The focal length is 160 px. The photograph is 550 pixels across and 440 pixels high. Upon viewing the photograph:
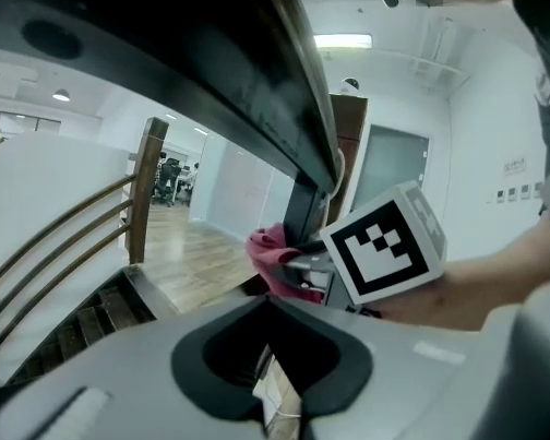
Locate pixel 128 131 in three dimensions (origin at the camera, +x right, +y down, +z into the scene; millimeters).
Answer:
(-2032, -1241, 1634)

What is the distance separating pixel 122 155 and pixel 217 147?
2.023 meters

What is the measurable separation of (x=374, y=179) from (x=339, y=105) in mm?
1909

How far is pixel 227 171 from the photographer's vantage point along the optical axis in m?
2.847

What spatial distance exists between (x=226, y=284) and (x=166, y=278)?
19.75 inches

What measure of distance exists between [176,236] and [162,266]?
0.807 meters

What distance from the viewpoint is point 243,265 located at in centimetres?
179.9

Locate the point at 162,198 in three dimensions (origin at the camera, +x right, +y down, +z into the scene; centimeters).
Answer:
(-259.1, -50.2, 329.6)

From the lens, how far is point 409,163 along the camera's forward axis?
1.730 m

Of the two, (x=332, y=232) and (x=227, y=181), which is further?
(x=227, y=181)

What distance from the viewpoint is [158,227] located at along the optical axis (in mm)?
1999

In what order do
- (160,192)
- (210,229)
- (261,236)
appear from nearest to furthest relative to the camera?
(261,236), (210,229), (160,192)

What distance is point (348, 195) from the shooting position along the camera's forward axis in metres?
2.053

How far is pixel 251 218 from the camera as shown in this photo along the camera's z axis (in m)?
2.661

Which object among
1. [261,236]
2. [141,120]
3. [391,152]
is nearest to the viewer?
[261,236]

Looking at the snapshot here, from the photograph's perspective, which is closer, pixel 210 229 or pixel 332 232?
pixel 332 232

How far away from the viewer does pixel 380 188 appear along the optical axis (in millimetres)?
1918

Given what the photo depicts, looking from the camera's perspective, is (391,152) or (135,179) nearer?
(135,179)

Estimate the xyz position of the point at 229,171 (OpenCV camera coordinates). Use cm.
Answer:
(-81.0, -86.7, 282.3)

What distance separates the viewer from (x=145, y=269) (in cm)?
109.8

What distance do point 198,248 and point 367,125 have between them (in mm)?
2720

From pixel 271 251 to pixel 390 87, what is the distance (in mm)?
2930

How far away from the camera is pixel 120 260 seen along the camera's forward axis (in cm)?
99.0
